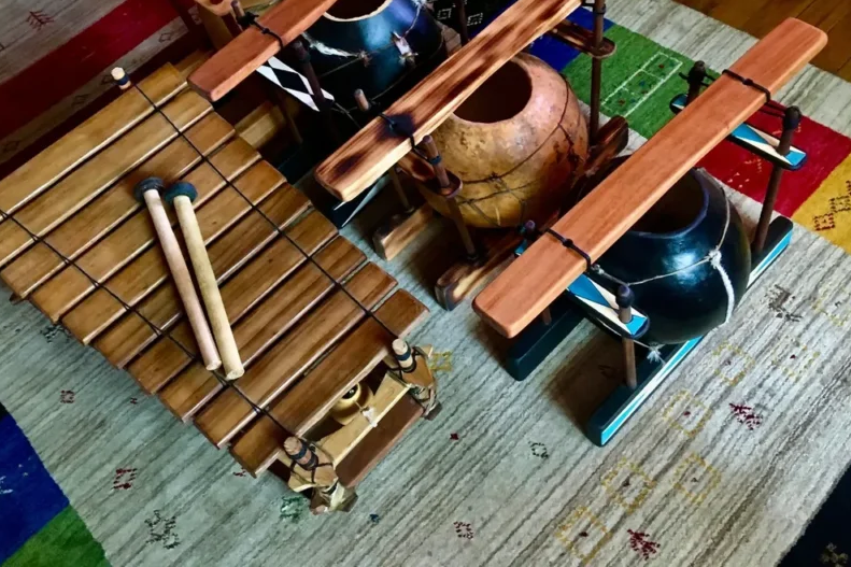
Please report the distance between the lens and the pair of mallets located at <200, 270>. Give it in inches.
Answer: 68.7 inches
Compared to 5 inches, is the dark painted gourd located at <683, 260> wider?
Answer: yes
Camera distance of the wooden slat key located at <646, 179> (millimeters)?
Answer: 1556 millimeters
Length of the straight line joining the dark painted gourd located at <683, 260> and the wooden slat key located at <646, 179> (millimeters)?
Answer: 146 millimeters
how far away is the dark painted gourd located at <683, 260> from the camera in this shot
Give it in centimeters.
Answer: 164.2 centimeters
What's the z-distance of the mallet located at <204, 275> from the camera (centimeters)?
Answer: 174.0 centimeters
